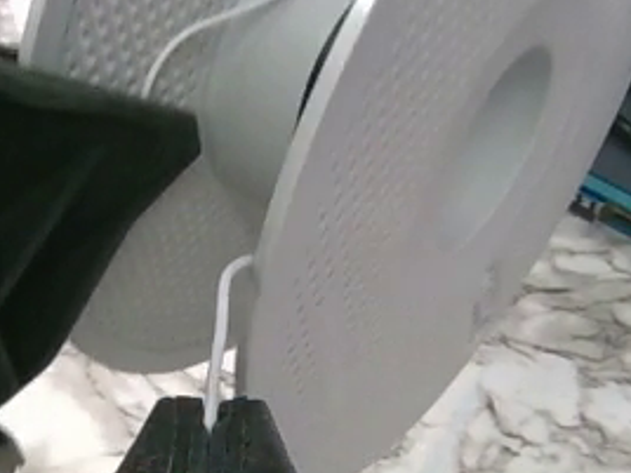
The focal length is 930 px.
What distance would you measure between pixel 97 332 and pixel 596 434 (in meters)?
0.245

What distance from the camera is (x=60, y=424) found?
1.538ft

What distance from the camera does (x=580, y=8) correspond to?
8.34 inches

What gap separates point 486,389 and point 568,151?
17.8 cm

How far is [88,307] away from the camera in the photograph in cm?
22.6

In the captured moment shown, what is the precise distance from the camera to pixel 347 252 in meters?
0.178

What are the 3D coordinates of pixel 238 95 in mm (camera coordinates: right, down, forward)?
(-18, -33, 222)

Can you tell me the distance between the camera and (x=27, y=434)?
0.472m

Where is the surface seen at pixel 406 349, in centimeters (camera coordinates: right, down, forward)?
(2.2, 2.8, 22.6)

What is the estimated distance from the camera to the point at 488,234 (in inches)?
9.38

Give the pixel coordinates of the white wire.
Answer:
[220, 323]

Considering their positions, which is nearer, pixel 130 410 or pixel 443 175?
pixel 443 175

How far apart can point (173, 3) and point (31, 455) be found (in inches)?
13.14

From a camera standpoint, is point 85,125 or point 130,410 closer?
point 85,125

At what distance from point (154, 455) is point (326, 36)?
12.7 centimetres

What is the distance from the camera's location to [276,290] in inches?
6.41

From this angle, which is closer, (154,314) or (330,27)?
(330,27)

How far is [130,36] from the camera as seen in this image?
19.6cm
